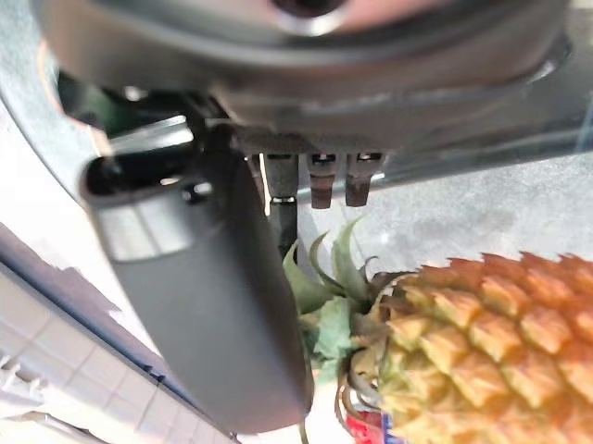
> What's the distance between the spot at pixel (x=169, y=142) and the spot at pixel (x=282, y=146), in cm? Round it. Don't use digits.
three centimetres
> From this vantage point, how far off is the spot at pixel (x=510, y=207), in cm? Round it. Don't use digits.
sixty-three centimetres
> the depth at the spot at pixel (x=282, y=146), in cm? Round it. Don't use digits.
eight centimetres
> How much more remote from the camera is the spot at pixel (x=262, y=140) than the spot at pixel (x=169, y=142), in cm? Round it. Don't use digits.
two centimetres
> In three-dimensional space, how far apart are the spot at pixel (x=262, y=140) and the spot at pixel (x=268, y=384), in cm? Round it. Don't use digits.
seven centimetres
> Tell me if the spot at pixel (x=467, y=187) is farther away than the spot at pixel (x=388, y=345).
yep
